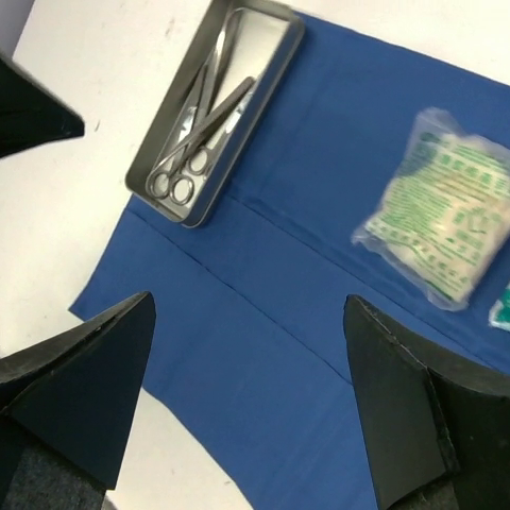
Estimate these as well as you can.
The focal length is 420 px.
**Measure the sideways offset of the small steel tray @ (270, 31) from the jaws.**
right 1.1 cm

**Estimate the straight-line distance from the gripper tips to the royal-blue cloth @ (251, 287).**
approx. 20.3 cm

**The small steel tray @ (270, 31) — how far ahead of the fingertips along the approach axis?**
approx. 30.7 cm

